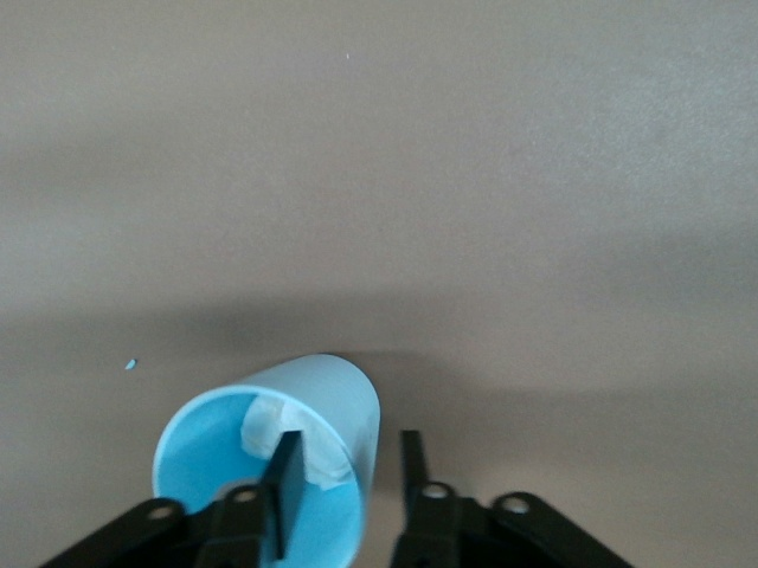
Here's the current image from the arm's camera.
From the wrist cam's point of view, where is the cup relative to the gripper's aim, horizontally and vertically? Report lengths in cm. A rough figure will do. Don't use digits.

left: six centimetres, down: one centimetre

